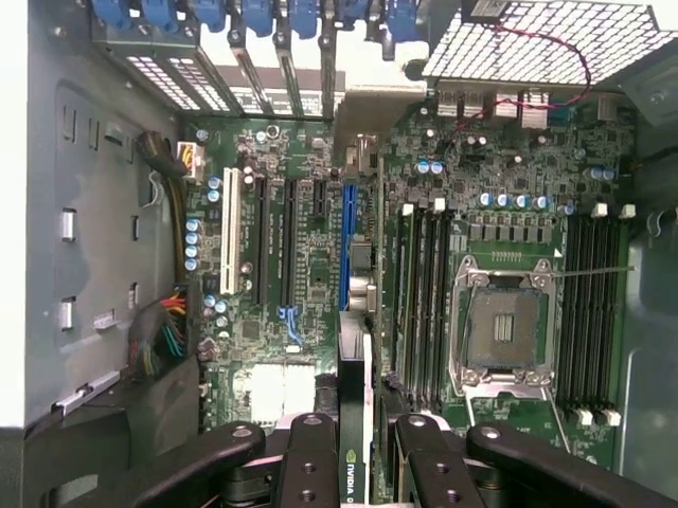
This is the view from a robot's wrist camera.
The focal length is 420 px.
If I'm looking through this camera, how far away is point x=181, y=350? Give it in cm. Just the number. 27.6
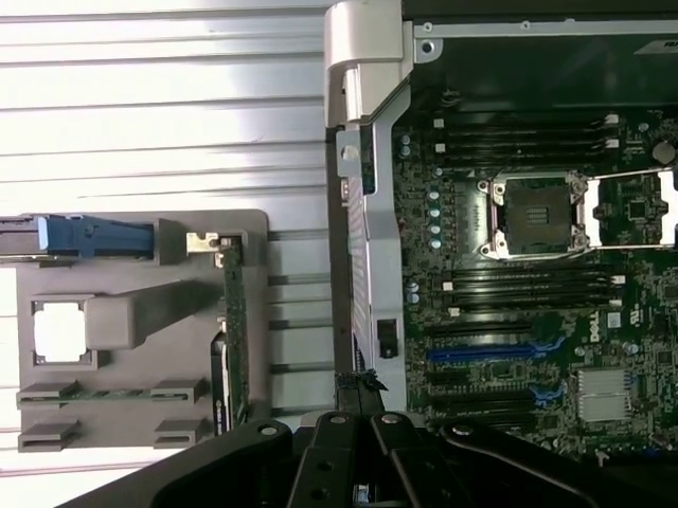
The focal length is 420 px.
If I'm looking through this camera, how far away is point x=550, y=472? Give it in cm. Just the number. 8.3
